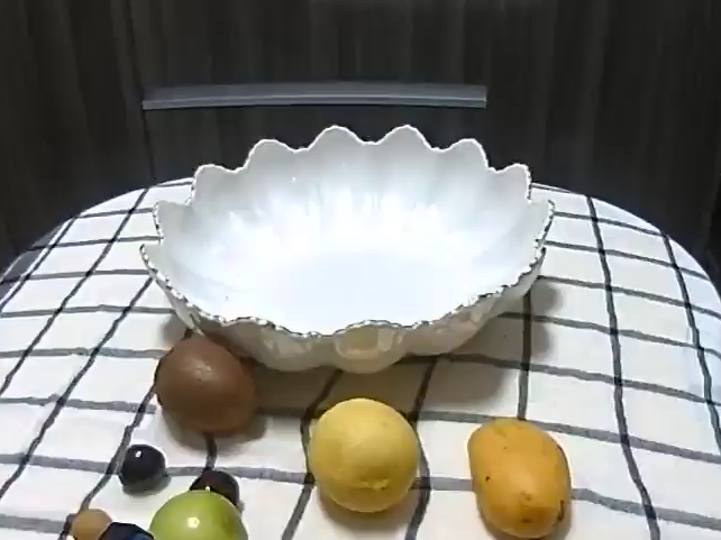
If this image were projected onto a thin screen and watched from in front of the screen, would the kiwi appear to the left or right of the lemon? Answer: left
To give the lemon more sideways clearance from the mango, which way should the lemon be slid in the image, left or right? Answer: left
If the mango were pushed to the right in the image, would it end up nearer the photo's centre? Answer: no
